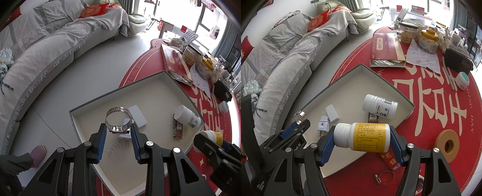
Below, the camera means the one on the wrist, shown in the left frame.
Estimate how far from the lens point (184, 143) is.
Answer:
0.172 meters
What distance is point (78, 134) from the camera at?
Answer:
0.155 meters
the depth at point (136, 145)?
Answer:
0.081 meters
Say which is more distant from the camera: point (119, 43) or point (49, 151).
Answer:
Point (119, 43)
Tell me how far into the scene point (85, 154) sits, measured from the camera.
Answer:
0.064 meters
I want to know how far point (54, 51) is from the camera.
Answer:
0.473 meters
